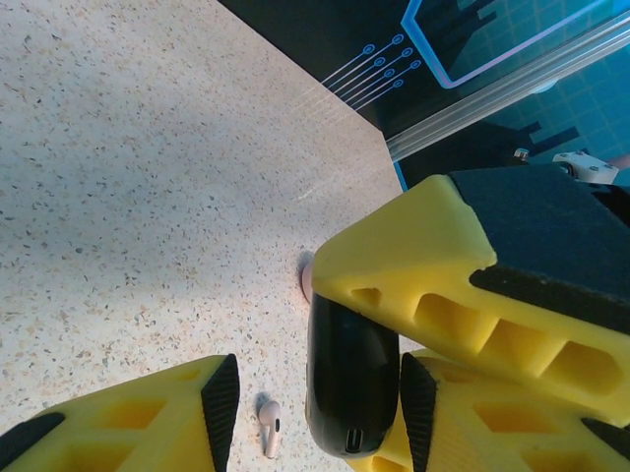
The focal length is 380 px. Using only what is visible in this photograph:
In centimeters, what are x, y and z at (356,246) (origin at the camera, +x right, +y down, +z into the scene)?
(0.9, 0.2, 8.4)

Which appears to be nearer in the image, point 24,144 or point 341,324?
point 341,324

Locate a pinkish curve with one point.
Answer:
(306, 278)

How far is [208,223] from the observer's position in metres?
0.276

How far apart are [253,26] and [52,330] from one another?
0.418 m

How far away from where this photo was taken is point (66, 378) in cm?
16.7

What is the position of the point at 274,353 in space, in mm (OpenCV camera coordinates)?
(-30, 86, 280)

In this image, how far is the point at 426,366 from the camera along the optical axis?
0.082 m

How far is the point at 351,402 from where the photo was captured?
0.271 ft

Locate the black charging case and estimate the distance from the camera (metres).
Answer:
(351, 388), 0.082 metres

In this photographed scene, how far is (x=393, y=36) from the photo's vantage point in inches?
21.15

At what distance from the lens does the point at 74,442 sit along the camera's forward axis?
0.199 feet

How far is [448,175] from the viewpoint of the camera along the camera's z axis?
8.9 centimetres

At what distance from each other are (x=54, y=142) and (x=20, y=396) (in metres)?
0.128

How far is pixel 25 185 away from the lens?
183 millimetres

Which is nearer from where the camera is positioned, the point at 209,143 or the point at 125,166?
the point at 125,166

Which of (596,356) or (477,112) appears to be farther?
(477,112)

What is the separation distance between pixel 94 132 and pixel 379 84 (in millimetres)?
503

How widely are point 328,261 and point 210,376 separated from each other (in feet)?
0.112
